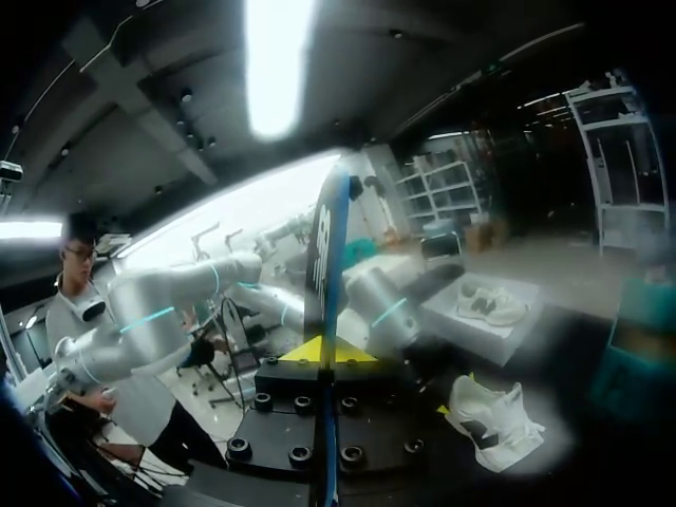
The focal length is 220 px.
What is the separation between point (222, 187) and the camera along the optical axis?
13.546 feet

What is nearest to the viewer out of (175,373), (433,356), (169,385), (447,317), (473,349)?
(433,356)

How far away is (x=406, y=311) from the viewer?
43.2 cm

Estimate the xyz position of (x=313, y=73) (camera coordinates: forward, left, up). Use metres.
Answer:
(2.314, 0.246, 2.489)

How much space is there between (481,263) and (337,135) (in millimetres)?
3944

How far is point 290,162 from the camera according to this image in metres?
4.374

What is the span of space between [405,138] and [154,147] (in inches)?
196.64

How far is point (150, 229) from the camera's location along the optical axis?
3.742 m

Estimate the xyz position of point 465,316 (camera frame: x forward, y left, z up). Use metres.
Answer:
(0.683, -0.487, -0.224)

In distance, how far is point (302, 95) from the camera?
2818 millimetres

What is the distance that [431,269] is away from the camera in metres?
1.749

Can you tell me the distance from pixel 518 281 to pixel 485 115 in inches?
143.91

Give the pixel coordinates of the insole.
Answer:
[325, 244]

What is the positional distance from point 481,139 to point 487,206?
3.477 feet

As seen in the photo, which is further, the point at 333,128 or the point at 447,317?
the point at 333,128

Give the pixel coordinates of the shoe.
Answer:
(492, 421)

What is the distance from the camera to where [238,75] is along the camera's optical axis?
6.072ft

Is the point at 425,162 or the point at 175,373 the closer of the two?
the point at 175,373

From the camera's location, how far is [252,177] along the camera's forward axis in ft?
13.892
